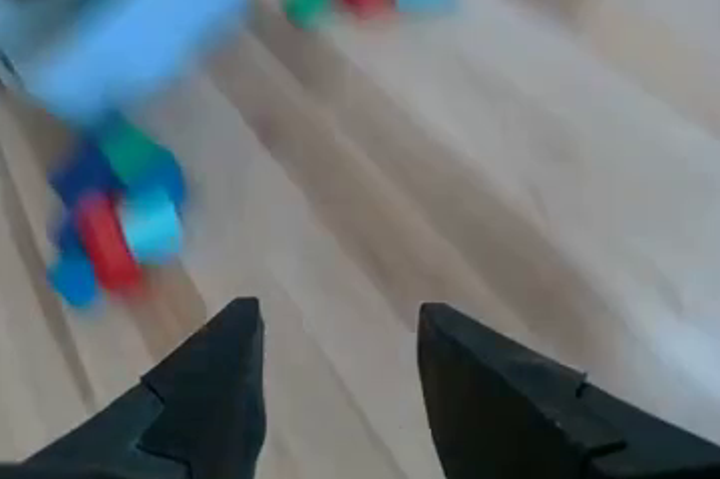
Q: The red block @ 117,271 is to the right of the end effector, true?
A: Nope.
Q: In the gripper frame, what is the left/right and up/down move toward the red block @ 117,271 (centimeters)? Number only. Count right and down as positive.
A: (-11, 12)
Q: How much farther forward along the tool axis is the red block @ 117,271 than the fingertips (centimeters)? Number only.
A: 27
